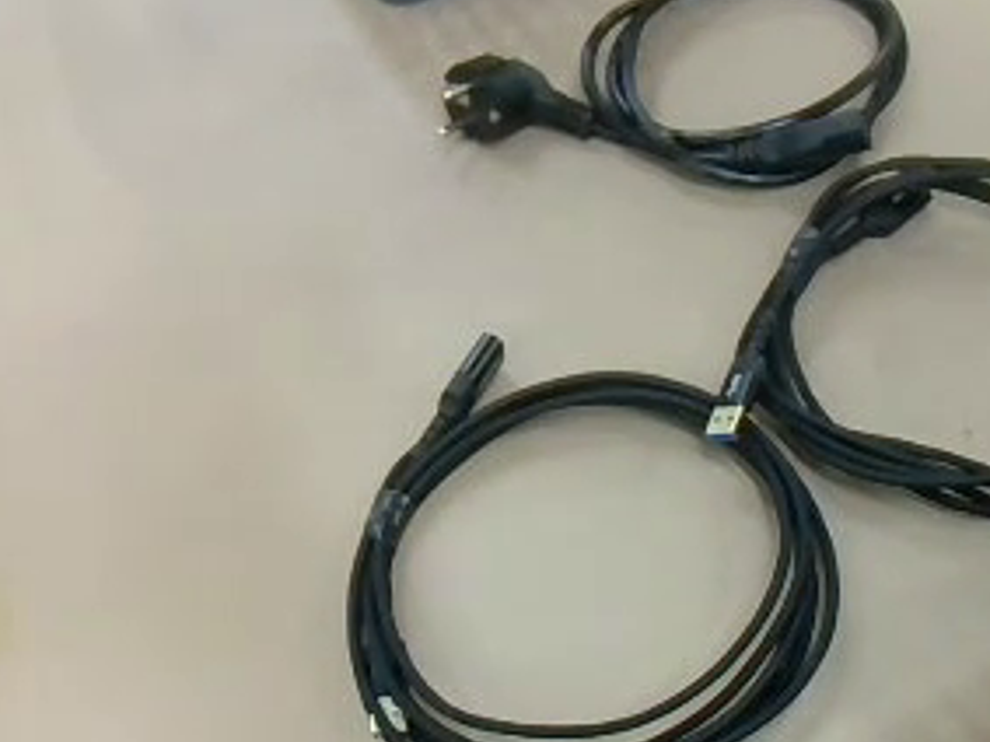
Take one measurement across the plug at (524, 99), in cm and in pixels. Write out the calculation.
Real size ≈ 5.8 cm
Edges: (446, 99), (575, 99)
Size in the image = 575 - 446 = 129 px
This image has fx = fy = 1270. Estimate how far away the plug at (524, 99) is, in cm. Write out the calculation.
Distance from the camera = focal length * real size / size in the image = 1270 * 5.8 / 129 = 57.1 cm
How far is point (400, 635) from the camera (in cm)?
42.4
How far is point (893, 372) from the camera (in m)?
0.478
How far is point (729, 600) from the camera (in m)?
0.434
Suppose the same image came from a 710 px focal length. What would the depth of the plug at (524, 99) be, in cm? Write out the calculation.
Distance from the camera = focal length * real size / size in the image = 710 * 5.8 / 129 = 31.9 cm
